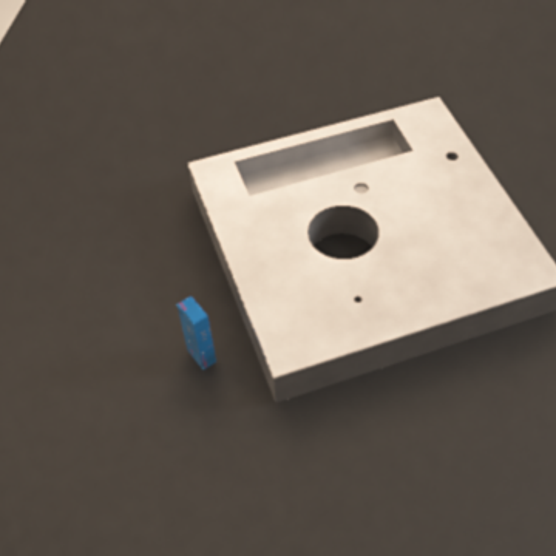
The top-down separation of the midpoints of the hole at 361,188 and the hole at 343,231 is 45 mm.
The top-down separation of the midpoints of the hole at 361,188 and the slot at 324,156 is 44 mm.
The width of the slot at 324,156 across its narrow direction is 39 mm.
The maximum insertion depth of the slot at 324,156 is 18 mm.
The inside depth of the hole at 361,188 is 3 mm.
